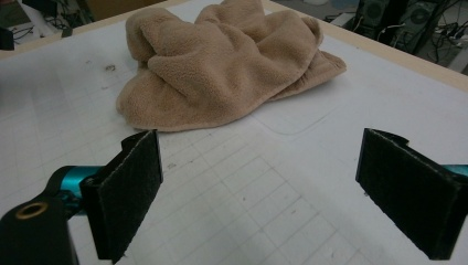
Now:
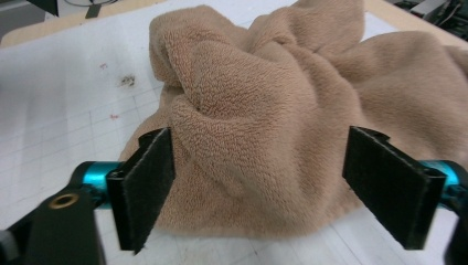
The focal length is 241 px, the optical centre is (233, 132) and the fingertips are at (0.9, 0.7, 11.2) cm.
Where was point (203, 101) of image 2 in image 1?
[168, 50]
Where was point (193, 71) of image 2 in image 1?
[160, 38]
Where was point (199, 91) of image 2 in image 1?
[164, 46]
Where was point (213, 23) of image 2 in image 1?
[169, 14]
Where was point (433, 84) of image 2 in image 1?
[291, 31]
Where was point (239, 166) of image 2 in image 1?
[191, 75]
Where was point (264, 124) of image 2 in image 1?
[201, 52]
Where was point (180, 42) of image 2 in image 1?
[150, 23]
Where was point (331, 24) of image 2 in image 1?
[241, 12]
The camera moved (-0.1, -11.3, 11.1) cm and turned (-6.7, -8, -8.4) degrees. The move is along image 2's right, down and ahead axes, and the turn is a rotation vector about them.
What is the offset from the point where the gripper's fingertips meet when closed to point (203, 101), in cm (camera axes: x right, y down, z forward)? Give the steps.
Match in image 1: (168, 50)
Lens distortion: small
Corrected for the turn = (168, 50) rotated by (6.7, 8, 8.4) degrees = (216, 13)
Disparity in y = 13 - 101 = -88 px
Pixels from centre = 13 - 132 = -119 px
Depth = (focal length · move down - pixels from centre · move ahead) / disparity = (241 · (-11.3) - (-119) · 11.1) / (-88) = (-2723.3 - (-1320.9)) / (-88) = -1402.4 / (-88) = 15.9 cm
Right of the camera = (x - centre x) · depth / focal length = (203 - 233) · 15.9 / 241 = -2.0 cm
Down from the camera = (y - centre y) · depth / focal length = (101 - 132) · 15.9 / 241 = -2.0 cm
From the fingertips = (right, down, depth) - fingertips = (-2.0, -2.0, 15.9) - (0.9, 0.7, 11.2) = (-2.9, -2.7, 4.7) cm
Between the fingers? no
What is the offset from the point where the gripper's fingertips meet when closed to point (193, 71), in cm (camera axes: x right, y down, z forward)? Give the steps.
Match in image 1: (160, 38)
Lens distortion: small
Corrected for the turn = (160, 38) rotated by (6.7, 8, 8.4) degrees = (209, -1)
Disparity in y = -1 - 71 = -72 px
Pixels from centre = -1 - 132 = -133 px
Depth = (focal length · move down - pixels from centre · move ahead) / disparity = (241 · (-11.3) - (-133) · 11.1) / (-72) = (-2723.3 - (-1476.3)) / (-72) = -1247 / (-72) = 17.3 cm
Right of the camera = (x - centre x) · depth / focal length = (193 - 233) · 17.3 / 241 = -2.9 cm
Down from the camera = (y - centre y) · depth / focal length = (71 - 132) · 17.3 / 241 = -4.4 cm
From the fingertips = (right, down, depth) - fingertips = (-2.9, -4.4, 17.3) - (0.9, 0.7, 11.2) = (-3.8, -5.1, 6.1) cm
Between the fingers? no
